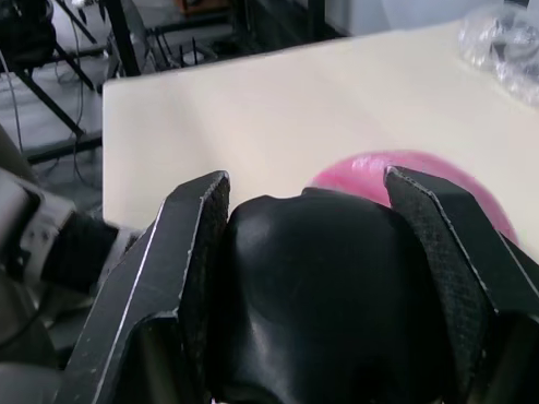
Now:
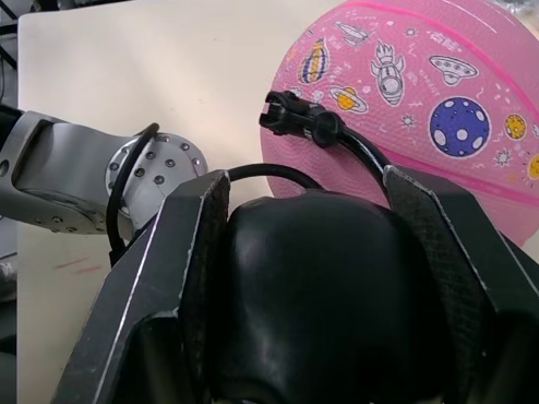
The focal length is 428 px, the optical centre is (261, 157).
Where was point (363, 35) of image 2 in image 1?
hidden
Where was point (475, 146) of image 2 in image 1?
hidden
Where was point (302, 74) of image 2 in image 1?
hidden
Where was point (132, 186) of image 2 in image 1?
hidden
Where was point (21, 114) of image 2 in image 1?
[118, 228]
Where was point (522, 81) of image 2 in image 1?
hidden
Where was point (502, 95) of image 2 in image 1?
hidden
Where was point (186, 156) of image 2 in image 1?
hidden
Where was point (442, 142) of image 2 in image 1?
hidden
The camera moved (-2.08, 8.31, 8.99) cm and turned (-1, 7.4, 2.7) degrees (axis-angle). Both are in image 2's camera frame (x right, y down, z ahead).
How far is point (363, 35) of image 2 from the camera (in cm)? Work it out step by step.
Same point in image 1: hidden, so can't triangulate
Depth by eye ≈ 21.8 cm
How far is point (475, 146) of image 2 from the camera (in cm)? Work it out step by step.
Same point in image 1: hidden, so can't triangulate
Depth by eye ≈ 19.3 cm
